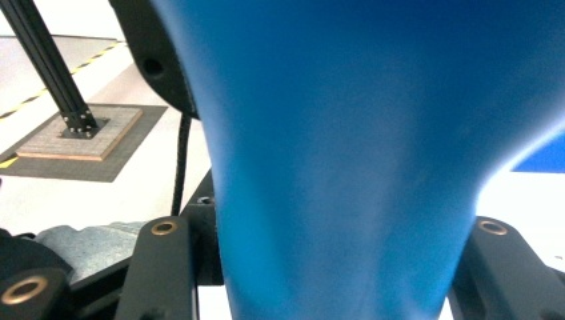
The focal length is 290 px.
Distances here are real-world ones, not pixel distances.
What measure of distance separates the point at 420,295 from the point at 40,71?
1612 mm

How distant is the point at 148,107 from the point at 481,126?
5.816ft

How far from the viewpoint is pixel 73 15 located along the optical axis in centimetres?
232.5

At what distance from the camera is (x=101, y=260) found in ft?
0.946

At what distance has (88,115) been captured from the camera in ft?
4.643

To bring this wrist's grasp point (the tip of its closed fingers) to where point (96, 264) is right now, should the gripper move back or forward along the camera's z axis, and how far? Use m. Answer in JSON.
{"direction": "forward", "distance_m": 0.173}

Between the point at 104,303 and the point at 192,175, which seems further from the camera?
the point at 192,175

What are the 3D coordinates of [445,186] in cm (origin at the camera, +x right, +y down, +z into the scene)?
(2.7, 0.4, 4.8)

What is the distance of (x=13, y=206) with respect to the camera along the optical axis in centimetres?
108.1

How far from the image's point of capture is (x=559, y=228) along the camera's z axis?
8.30 inches

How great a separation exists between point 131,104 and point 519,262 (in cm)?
184.7

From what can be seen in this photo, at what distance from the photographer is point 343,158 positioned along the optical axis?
0.145 ft

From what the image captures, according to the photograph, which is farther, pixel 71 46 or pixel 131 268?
pixel 71 46

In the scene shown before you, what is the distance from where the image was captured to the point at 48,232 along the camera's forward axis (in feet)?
1.015

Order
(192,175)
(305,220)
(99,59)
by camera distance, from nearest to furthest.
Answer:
(305,220)
(192,175)
(99,59)

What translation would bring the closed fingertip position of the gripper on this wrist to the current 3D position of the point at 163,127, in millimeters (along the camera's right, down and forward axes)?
(-609, -170, 1349)

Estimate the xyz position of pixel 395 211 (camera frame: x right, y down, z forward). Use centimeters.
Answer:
(2.0, 0.9, 5.0)

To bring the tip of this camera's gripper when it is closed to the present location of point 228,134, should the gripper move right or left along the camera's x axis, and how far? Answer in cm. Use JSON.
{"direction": "left", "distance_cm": 1.8}

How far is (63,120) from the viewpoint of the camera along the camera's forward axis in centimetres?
150.4

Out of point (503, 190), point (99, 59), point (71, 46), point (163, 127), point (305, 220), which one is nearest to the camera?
point (305, 220)

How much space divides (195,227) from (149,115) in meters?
1.639

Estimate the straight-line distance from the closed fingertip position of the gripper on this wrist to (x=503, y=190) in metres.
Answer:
0.218

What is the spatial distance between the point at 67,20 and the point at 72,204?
2.074 m

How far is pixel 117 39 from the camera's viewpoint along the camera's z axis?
242.1cm

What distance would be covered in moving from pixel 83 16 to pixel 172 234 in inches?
117.50

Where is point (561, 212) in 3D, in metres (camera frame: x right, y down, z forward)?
(0.215, 0.041, 0.222)
